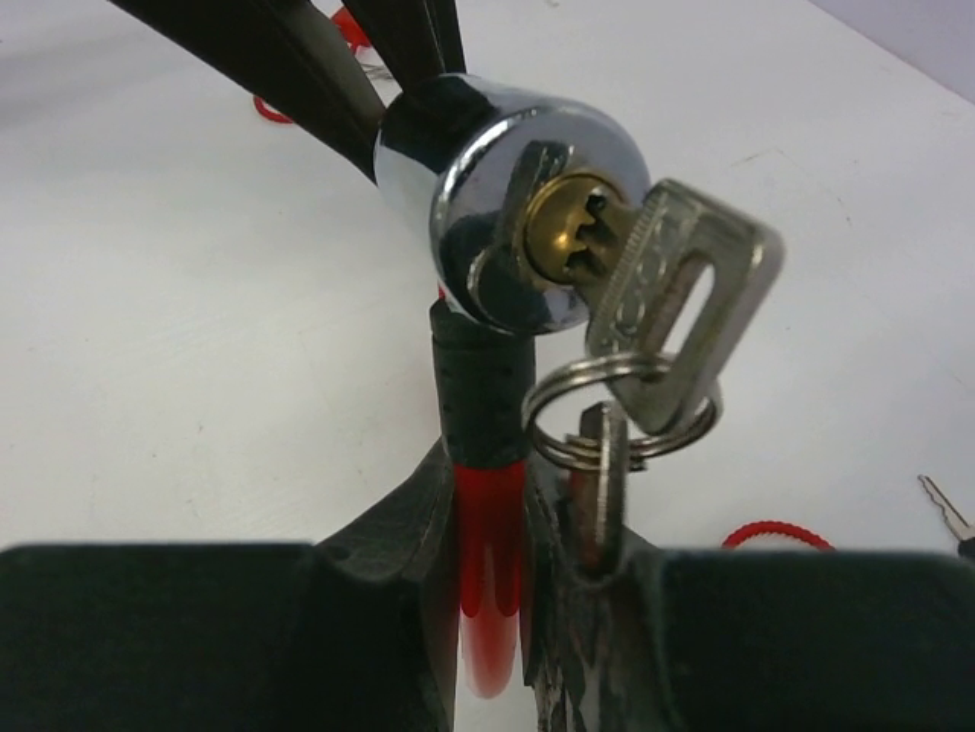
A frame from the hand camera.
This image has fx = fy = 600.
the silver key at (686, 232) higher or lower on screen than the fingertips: Higher.
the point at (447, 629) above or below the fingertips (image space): Below.
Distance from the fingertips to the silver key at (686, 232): 9.4cm.
